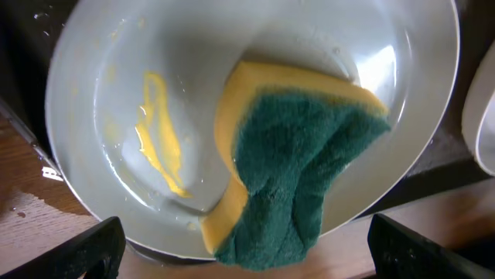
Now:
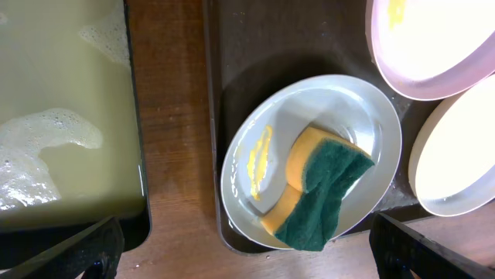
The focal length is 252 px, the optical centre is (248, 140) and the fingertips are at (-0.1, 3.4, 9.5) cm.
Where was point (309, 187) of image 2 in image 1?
[251, 188]
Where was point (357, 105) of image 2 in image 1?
out of view
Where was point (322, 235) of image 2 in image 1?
[300, 240]
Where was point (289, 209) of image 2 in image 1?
[236, 214]
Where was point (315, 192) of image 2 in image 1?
[266, 194]
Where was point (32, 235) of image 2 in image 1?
out of view
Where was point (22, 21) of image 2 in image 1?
out of view
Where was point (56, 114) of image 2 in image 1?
out of view
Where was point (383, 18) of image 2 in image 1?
out of view
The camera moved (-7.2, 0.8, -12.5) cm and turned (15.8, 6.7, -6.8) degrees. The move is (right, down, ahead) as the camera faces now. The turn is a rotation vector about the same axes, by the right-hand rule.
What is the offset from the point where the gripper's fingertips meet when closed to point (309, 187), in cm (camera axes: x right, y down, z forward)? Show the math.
Same point in image 1: (251, 188)
Lens distortion: small
With the camera's turn undone = (251, 188) rotated by (-15.8, -6.7, 6.8) degrees = (209, 265)
Disparity in x = 209 - 309 = -100 px
Pixels from centre = 209 - 248 = -39 px
Depth = (focal length · move right - pixels from centre · move ahead) / disparity = (252 · (-7.2) - (-39) · (-12.5)) / (-100) = (-1814.4 - 487.5) / (-100) = -2301.9 / (-100) = 23.0 cm
Right of the camera = (x - centre x) · depth / focal length = (309 - 248) · 23.0 / 252 = 5.6 cm
Down from the camera = (y - centre y) · depth / focal length = (187 - 140) · 23.0 / 252 = 4.3 cm
Offset = (right, down, depth) - fingertips = (5.6, 4.3, 23.0) - (-0.1, 3.4, 9.5) = (5.7, 0.9, 13.5) cm
Between the fingers? no
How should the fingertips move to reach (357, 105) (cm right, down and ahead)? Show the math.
Same point in image 1: out of view, so can't triangulate
Depth ≈ 24.8 cm
Right of the camera = (x - centre x) · depth / focal length = (357 - 248) · 24.8 / 252 = 10.7 cm
Down from the camera = (y - centre y) · depth / focal length = (105 - 140) · 24.8 / 252 = -3.4 cm
Offset = (right, down, depth) - fingertips = (10.7, -3.4, 24.8) - (-0.1, 3.4, 9.5) = (10.8, -6.8, 15.3) cm
Between the fingers? no
